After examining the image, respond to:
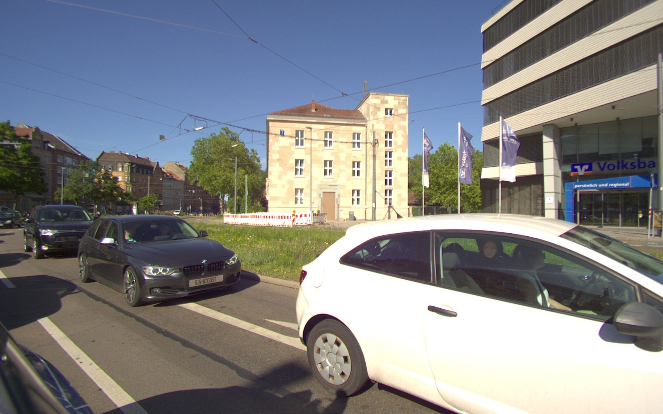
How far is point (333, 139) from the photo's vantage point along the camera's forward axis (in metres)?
42.9

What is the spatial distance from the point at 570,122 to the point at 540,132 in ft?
9.99

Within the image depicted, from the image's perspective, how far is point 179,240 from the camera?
6.27m

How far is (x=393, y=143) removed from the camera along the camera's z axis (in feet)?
140

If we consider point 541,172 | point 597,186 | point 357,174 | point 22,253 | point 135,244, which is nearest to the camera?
point 135,244

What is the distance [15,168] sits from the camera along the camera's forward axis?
4687 centimetres

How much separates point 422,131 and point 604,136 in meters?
15.7

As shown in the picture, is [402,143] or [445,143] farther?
[445,143]

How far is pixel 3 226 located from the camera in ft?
101

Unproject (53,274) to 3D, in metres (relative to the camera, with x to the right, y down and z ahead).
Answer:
(-6.65, 1.62, 8.40)

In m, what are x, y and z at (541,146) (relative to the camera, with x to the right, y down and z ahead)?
(19.23, -5.15, 30.80)

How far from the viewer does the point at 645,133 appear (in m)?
26.0

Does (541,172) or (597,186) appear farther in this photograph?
(541,172)

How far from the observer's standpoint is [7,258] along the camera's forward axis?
11.1 meters

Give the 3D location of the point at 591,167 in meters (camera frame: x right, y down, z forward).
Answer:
(21.46, -2.98, 27.88)

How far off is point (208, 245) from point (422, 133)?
21.2 meters

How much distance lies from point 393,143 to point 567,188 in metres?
20.0

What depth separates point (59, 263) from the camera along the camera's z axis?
10010 millimetres

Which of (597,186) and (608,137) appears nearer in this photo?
(597,186)

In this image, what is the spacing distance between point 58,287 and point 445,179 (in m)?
63.8

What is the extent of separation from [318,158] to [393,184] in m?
9.78

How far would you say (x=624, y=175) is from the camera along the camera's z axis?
29.8m

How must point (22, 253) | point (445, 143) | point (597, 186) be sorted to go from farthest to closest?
point (445, 143) > point (597, 186) > point (22, 253)
